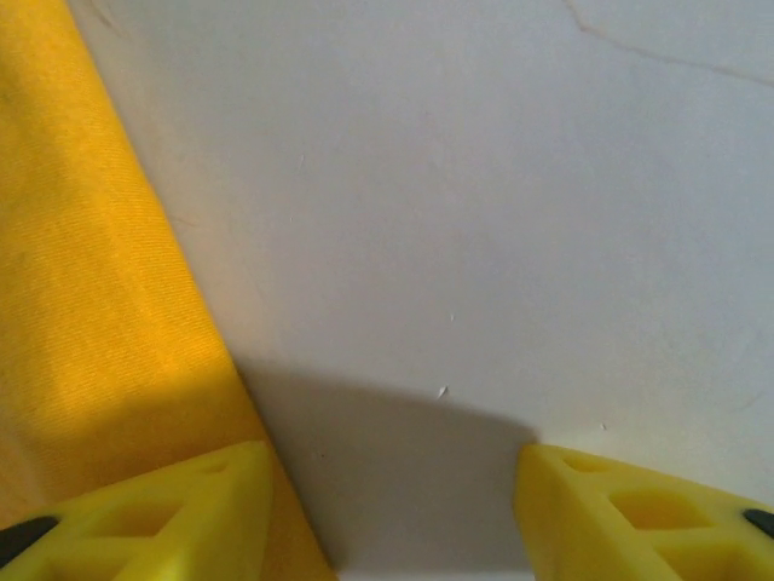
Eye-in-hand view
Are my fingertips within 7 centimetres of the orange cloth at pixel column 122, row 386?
Yes.
